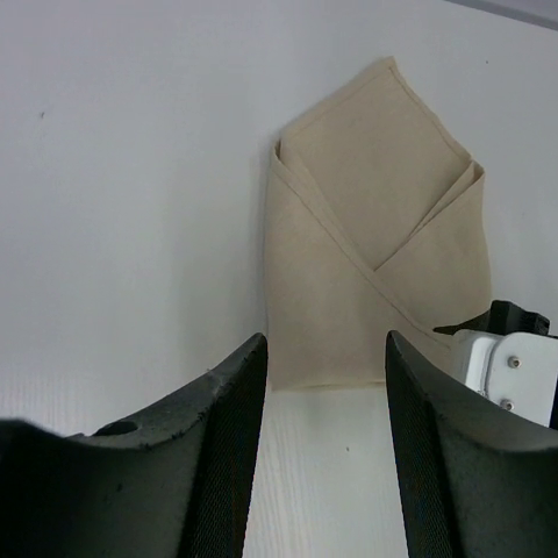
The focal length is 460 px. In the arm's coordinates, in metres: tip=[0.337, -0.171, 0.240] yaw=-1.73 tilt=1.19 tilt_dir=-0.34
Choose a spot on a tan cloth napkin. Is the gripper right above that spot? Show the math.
Tan cloth napkin: pixel (376, 243)
Going straight down, the gripper lands at: (206, 379)
Error right in the picture ≈ 0.152 m
Error up in the picture ≈ 0.132 m
Picture right, in the arm's axes = (cos(yaw), sin(yaw)) = (cos(-1.73), sin(-1.73)) = (-0.159, -0.987)
Picture up, in the arm's axes = (-sin(yaw), cos(yaw)) = (0.987, -0.159)
Move = error right × picture right + error up × picture up = 0.152 × (-0.159, -0.987) + 0.132 × (0.987, -0.159) = (0.106, -0.171) m
New position = tip + move = (0.337, -0.171) + (0.106, -0.171) = (0.443, -0.342) m
Distance to move = √(0.106² + (-0.171)²) = 0.201 m
Lined up (within 0.02 m)? 0.201 ≥ 0.02, so no
